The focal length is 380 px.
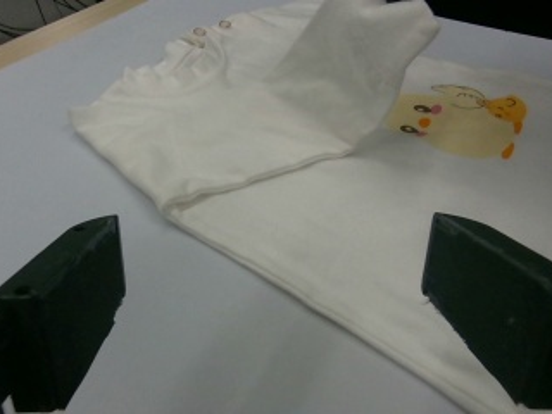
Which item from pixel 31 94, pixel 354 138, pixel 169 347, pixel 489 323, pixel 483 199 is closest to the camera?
pixel 489 323

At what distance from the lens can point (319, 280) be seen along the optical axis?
206 mm

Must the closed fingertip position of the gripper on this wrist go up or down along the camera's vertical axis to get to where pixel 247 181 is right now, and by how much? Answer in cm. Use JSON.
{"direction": "up", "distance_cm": 2.4}

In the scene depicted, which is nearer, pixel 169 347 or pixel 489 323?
pixel 489 323

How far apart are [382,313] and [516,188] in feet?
0.443

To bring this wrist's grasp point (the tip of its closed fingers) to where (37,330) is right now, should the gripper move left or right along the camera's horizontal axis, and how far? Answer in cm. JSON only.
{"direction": "left", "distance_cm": 4.0}

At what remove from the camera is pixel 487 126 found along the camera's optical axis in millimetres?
295

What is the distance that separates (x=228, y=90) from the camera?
318 mm

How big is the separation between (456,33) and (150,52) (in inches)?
12.30

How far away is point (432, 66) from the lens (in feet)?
1.146

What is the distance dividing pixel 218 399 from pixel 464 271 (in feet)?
0.420

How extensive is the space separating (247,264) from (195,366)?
60 mm

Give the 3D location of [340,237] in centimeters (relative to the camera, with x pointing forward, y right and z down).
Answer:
(22.5, 3.8, 1.8)

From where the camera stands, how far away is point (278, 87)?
325 mm

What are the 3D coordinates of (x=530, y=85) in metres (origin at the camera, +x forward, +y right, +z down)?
(0.328, 0.211, -0.101)

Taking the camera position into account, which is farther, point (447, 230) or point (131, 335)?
point (131, 335)

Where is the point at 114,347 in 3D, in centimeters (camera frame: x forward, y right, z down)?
(17.9, -8.0, 7.0)

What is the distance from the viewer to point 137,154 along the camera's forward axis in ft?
0.842

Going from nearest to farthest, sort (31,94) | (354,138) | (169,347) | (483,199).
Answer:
(169,347) → (483,199) → (354,138) → (31,94)

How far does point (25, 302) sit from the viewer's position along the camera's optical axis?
0.188 ft

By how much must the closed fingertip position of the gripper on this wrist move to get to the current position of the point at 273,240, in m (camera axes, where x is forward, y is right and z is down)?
(0.107, -0.002, 0.012)

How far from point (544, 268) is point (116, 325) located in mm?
181

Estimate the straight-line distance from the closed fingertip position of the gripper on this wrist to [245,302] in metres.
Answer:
0.097

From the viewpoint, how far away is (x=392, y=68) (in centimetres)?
25.6

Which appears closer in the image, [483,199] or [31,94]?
[483,199]

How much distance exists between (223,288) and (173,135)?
13.1 cm

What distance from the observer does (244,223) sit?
22.8cm
